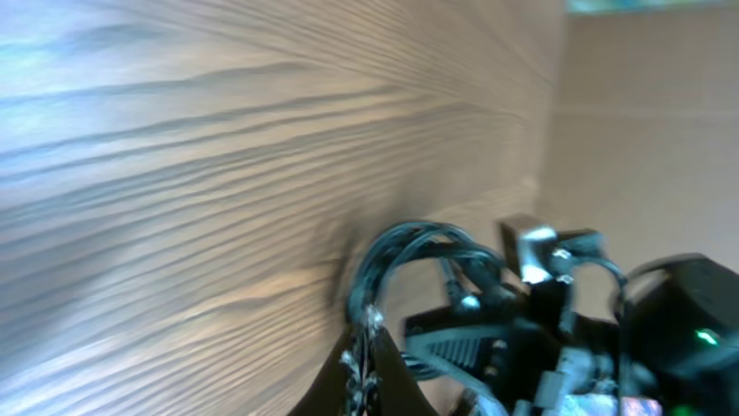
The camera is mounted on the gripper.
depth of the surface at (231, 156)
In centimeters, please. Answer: 17.6 centimeters
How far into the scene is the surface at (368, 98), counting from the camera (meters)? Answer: 0.260 meters
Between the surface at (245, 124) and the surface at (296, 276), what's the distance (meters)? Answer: 0.098 meters
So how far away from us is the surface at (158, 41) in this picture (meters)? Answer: 0.141 meters
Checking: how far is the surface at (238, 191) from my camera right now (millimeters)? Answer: 184 millimeters
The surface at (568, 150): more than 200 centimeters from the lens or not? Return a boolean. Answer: false
